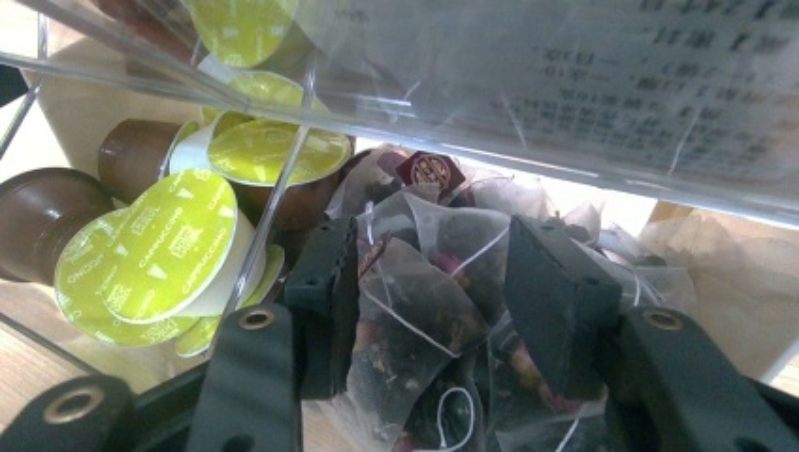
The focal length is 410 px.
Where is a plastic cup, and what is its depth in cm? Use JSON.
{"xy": [136, 145], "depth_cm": 17.7}
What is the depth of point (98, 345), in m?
0.21
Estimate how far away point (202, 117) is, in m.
0.18
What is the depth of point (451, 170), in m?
0.15
